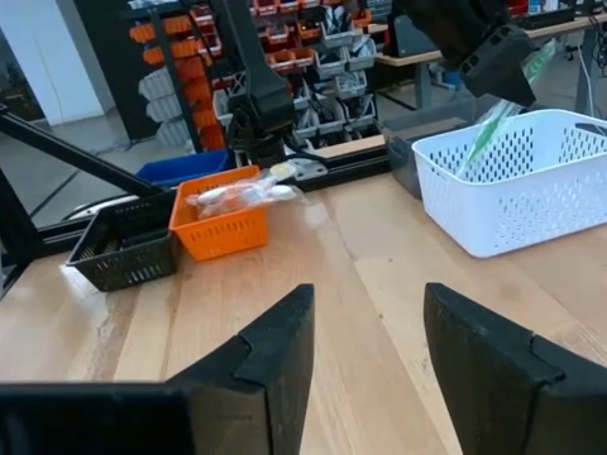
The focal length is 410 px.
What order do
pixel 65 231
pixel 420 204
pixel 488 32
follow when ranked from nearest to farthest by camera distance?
pixel 488 32, pixel 420 204, pixel 65 231

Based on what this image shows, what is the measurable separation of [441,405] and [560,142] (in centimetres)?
36.6

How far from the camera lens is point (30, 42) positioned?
4.232 metres

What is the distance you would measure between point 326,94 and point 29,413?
2.213 m

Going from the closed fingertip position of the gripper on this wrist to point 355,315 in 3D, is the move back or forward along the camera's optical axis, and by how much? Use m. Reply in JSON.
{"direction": "forward", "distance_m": 0.252}

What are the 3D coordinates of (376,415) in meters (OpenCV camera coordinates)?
(0.049, 0.126, 0.270)

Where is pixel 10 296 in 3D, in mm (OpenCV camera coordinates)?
(-359, 85, 520)

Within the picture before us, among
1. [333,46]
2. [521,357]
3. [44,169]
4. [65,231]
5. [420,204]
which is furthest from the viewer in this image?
[44,169]

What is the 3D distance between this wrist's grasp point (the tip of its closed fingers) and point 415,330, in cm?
24.1

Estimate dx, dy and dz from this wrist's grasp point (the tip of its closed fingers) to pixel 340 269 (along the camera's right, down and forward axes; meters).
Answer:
(0.022, 0.025, 0.316)

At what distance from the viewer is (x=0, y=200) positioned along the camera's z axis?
55.6cm

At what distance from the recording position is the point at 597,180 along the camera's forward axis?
35.7 centimetres

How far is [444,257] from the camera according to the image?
40.6cm

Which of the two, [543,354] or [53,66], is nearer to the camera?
[543,354]

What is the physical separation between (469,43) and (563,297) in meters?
0.233

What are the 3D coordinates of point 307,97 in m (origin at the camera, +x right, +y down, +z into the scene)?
(0.026, -0.666, 2.102)

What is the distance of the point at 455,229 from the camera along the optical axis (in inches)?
16.04

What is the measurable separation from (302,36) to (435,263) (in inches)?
73.25

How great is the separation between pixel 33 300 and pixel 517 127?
0.617 m

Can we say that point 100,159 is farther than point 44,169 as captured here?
No

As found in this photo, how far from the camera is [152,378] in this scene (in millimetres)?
346

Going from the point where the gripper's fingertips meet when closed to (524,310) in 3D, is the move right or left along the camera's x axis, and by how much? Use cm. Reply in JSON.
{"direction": "right", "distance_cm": 16.3}

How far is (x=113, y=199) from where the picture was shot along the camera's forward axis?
29.21 inches

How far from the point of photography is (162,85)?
249.6 centimetres

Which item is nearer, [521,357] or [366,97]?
[521,357]

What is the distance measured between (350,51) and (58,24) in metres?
3.640

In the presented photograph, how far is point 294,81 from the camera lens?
2094 millimetres
